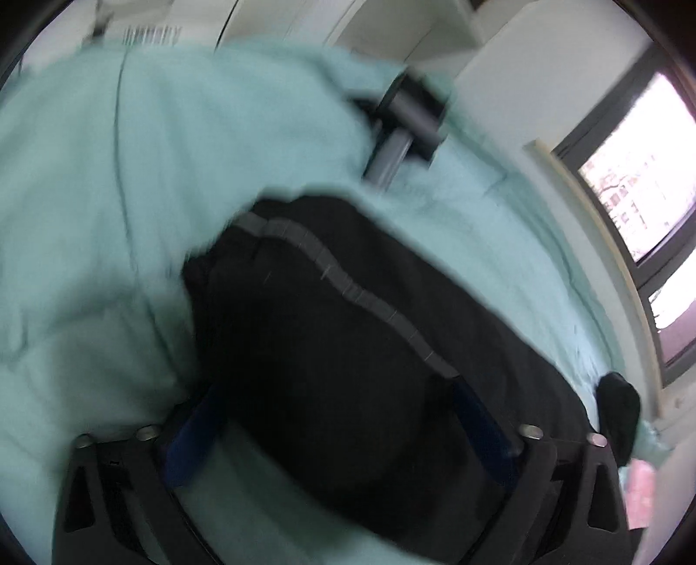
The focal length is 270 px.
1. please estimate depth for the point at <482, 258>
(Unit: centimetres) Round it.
26 centimetres
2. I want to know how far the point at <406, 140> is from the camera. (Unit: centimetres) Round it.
24 centimetres
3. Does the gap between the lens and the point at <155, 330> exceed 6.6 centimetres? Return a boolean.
true
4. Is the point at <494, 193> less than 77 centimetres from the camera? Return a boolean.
true
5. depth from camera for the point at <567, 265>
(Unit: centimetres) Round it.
56 centimetres
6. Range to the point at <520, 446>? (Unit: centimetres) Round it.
6 centimetres
